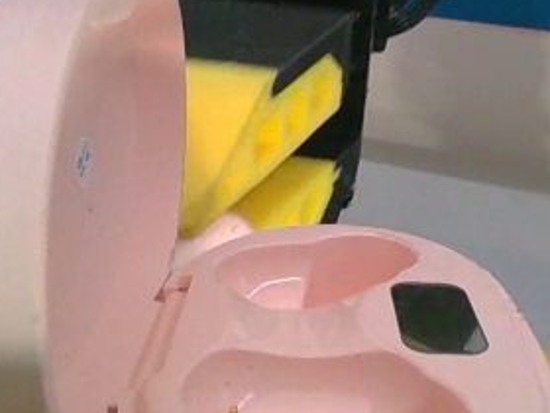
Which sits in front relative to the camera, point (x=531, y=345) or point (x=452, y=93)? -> Point (x=531, y=345)
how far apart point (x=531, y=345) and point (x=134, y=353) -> 4.0 cm
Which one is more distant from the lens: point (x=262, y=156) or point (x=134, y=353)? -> Point (x=262, y=156)
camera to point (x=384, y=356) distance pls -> 7.4 cm
